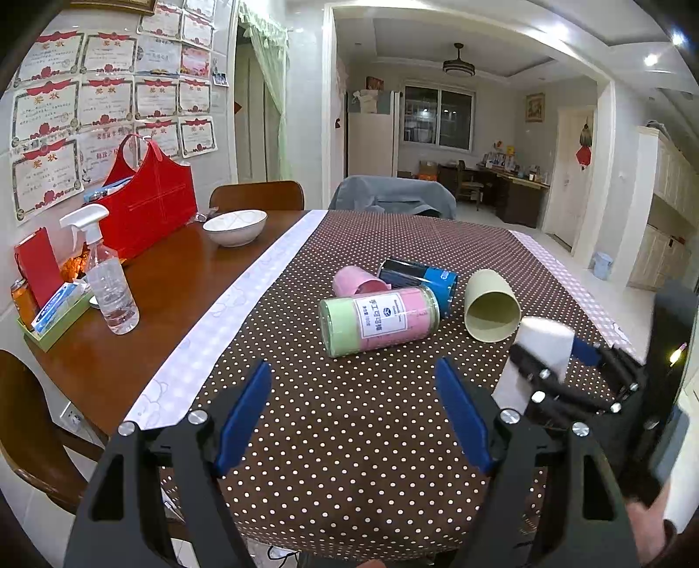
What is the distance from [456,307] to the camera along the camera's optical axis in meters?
0.399

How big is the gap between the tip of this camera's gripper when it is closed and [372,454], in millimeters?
131

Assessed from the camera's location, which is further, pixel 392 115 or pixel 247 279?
pixel 392 115

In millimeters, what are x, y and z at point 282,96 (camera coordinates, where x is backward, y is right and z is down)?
(-1806, -589, -1689)

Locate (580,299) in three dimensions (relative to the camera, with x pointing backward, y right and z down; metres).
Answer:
(-0.427, 0.497, 0.012)

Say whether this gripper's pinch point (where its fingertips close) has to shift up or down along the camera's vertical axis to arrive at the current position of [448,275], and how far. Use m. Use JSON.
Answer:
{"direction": "up", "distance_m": 0.060}

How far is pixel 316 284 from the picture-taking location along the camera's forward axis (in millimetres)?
455

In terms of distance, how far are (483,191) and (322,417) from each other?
15.907 feet

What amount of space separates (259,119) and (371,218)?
6.289ft

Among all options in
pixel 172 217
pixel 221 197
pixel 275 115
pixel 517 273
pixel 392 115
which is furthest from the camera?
pixel 392 115

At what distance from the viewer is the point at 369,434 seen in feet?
0.733

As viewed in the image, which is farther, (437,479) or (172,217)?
(172,217)

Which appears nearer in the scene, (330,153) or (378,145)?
(330,153)

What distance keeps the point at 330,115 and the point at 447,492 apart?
2.599 meters

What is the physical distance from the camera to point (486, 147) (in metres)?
4.046

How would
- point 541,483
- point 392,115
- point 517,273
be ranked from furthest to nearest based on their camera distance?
1. point 392,115
2. point 517,273
3. point 541,483

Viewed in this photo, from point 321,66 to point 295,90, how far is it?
0.323 m

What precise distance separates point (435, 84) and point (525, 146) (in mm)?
1941

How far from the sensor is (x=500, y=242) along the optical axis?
0.667 metres

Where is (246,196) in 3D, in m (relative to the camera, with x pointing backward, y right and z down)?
(-0.995, -0.429, -0.396)

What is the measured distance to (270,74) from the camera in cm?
147.1

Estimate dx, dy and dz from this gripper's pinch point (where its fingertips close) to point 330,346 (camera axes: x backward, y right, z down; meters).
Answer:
(-0.159, -0.022, 0.023)

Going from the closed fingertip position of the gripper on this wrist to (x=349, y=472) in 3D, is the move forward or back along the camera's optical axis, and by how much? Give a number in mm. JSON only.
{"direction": "forward", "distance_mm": 59}

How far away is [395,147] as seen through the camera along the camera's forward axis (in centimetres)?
338.7

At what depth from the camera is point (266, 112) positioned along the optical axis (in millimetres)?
1881

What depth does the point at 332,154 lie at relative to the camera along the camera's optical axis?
91.00 inches

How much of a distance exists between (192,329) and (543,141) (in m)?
4.783
